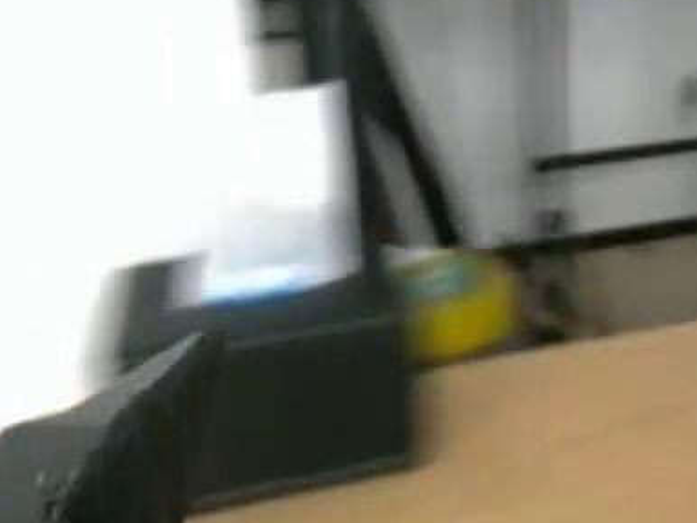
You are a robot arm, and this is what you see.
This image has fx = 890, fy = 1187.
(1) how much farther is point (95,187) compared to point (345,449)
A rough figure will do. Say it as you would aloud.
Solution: Ninety millimetres
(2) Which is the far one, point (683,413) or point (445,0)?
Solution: Point (445,0)
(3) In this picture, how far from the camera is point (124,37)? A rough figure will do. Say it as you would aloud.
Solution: Six hundred fifty-nine millimetres
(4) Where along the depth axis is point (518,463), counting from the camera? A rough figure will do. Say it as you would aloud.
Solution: Five hundred fifty-nine millimetres
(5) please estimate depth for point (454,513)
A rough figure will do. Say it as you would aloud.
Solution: Five hundred twenty-seven millimetres
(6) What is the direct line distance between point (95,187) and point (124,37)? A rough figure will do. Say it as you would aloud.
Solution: Eighty-five millimetres
